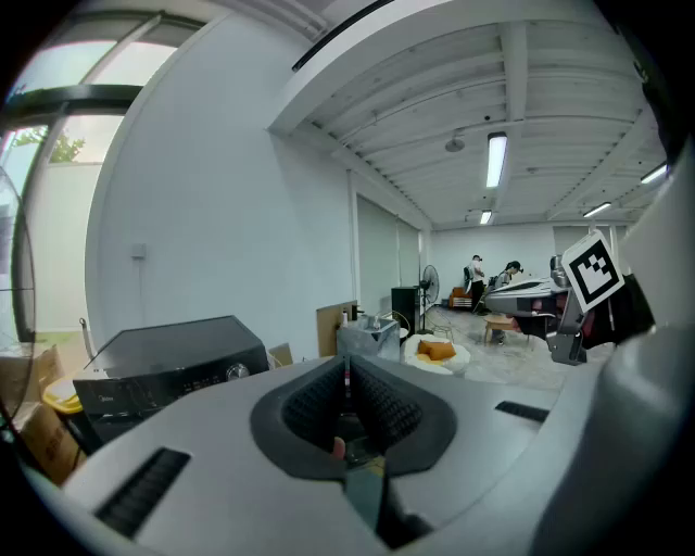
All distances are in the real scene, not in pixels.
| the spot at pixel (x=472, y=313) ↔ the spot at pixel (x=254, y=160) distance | 20.1 feet |
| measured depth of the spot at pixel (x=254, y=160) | 3.8 feet |
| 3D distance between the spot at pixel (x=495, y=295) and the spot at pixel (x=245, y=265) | 4.7 feet |
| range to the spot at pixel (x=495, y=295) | 0.6 feet |
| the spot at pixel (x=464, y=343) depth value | 8.4 feet |
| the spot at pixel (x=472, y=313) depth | 14.3 feet |
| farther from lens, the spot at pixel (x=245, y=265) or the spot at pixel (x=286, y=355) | The spot at pixel (x=286, y=355) |
